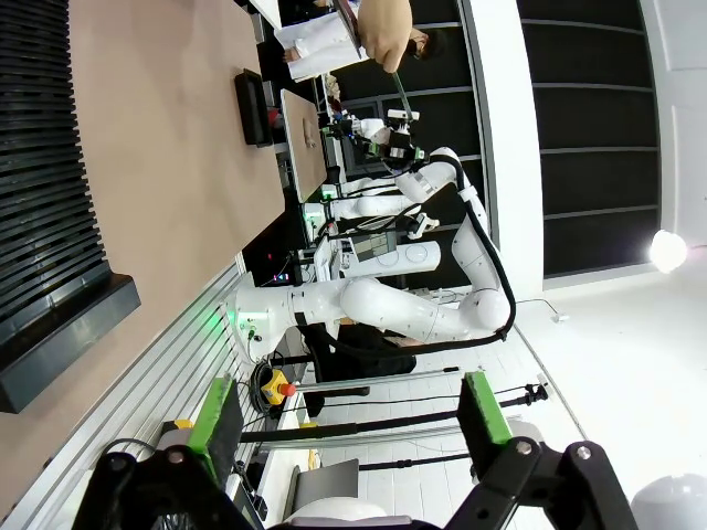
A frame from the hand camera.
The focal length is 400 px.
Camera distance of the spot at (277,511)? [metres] 0.92 m
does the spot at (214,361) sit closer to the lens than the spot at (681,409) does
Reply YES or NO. YES
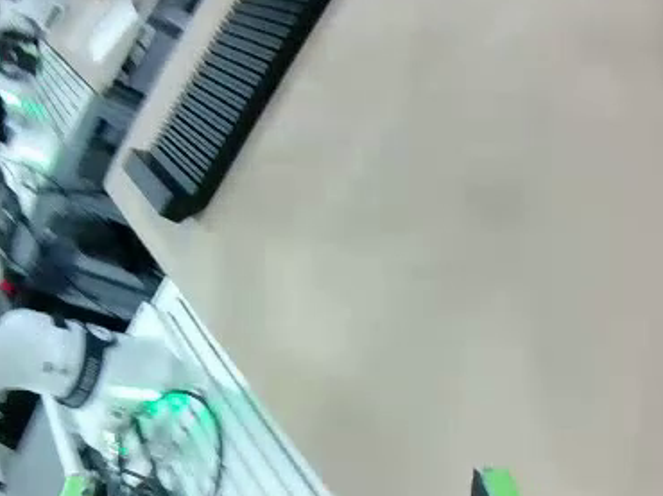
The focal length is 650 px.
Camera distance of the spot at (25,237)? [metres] 1.77 m
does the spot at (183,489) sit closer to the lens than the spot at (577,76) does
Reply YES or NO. NO
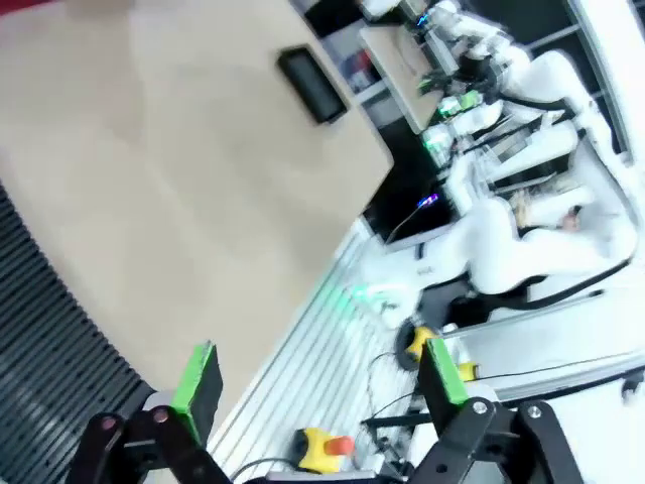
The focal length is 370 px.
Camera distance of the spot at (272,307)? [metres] 0.51 m
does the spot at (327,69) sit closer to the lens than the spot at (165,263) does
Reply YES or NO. NO
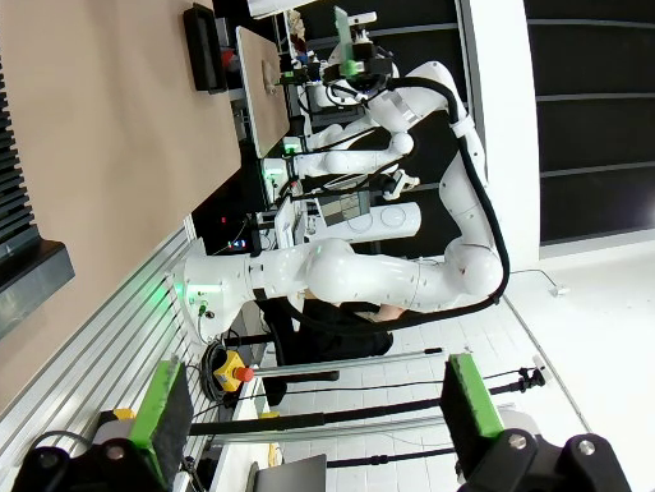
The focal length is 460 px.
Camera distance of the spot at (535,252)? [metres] 5.09 m
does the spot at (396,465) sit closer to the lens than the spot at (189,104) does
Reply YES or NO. NO
